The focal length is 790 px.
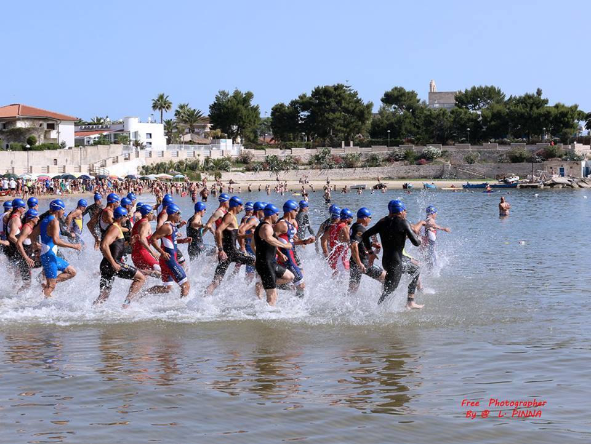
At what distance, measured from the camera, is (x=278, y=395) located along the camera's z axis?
8266 mm

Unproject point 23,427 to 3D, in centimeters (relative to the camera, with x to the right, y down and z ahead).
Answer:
(-249, 188, 727)

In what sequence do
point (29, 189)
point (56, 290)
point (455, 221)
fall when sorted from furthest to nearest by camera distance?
point (29, 189), point (455, 221), point (56, 290)

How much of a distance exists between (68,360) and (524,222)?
30.3 metres

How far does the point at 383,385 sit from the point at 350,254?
180 inches

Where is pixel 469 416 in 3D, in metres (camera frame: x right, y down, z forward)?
(1.66, 1.86, 7.55)

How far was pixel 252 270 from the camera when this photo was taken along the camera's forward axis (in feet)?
47.7

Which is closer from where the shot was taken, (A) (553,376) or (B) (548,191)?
(A) (553,376)

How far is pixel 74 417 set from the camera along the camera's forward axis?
24.8 feet

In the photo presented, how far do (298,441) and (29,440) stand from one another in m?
2.36

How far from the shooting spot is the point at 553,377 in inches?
350

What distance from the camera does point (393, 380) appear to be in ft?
29.0

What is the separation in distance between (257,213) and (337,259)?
71.9 inches

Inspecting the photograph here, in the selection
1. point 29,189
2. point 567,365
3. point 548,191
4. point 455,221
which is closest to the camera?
point 567,365

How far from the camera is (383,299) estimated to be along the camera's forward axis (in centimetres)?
1229

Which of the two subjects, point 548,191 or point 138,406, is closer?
point 138,406

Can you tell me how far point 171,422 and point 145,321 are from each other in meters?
4.78

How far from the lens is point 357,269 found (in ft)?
42.0

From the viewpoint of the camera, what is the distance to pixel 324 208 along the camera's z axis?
169ft

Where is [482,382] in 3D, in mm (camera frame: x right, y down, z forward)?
(2047, 1764, 8680)

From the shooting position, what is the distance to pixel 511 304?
14.0 meters

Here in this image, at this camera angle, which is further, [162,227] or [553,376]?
[162,227]

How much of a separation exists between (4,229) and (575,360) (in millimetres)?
9949
